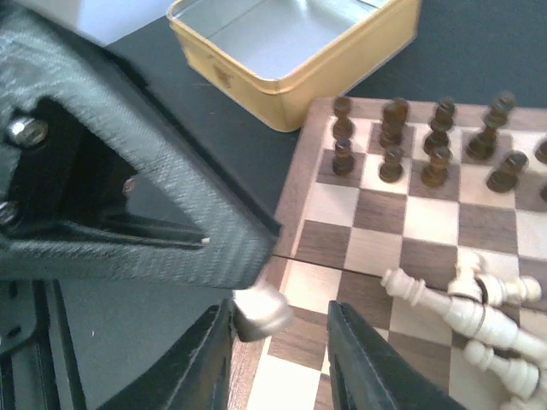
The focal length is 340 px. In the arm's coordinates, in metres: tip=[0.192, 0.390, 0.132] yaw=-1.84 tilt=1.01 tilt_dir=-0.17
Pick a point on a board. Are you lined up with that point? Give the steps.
Board: pixel (354, 226)
Spot straight below the gripper: (279, 322)
Error right in the picture ≈ 0.033 m
Error up in the picture ≈ 0.079 m
Picture right, in the arm's axes = (cos(yaw), sin(yaw)) = (cos(-1.84), sin(-1.84)) = (-0.266, -0.964)
Picture up, in the arm's axes = (-sin(yaw), cos(yaw)) = (0.964, -0.266)
Move = error right · picture right + error up · picture up = 0.033 · (-0.266, -0.964) + 0.079 · (0.964, -0.266) = (0.067, -0.053) m
Goal = tip + move = (0.192, 0.390) + (0.067, -0.053) = (0.259, 0.337) m
Length of the move = √(0.067² + (-0.053)²) = 0.085 m
Lined up (within 0.02 m)? 0.085 ≥ 0.02, so no
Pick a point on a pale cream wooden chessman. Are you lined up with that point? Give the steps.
Pale cream wooden chessman: pixel (473, 319)
Spot straight below the gripper: (279, 322)
Error right in the picture ≈ 0.081 m
Error up in the picture ≈ 0.015 m
Picture right, in the arm's axes = (cos(yaw), sin(yaw)) = (cos(-1.84), sin(-1.84)) = (-0.266, -0.964)
Picture up, in the arm's axes = (-sin(yaw), cos(yaw)) = (0.964, -0.266)
Move = error right · picture right + error up · picture up = 0.081 · (-0.266, -0.964) + 0.015 · (0.964, -0.266) = (-0.007, -0.082) m
Goal = tip + move = (0.192, 0.390) + (-0.007, -0.082) = (0.185, 0.308) m
Length of the move = √((-0.007)² + (-0.082)²) = 0.082 m
Lined up (within 0.02 m)? 0.082 ≥ 0.02, so no
